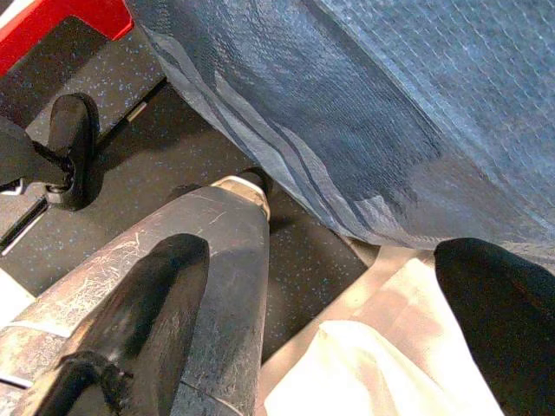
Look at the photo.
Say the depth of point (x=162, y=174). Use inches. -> Roughly 24.0 inches.
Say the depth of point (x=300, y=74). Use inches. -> Roughly 6.0 inches.
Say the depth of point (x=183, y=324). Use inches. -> Roughly 3.1 inches.
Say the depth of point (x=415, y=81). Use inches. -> Roughly 4.3 inches.
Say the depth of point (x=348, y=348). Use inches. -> Roughly 10.9 inches.
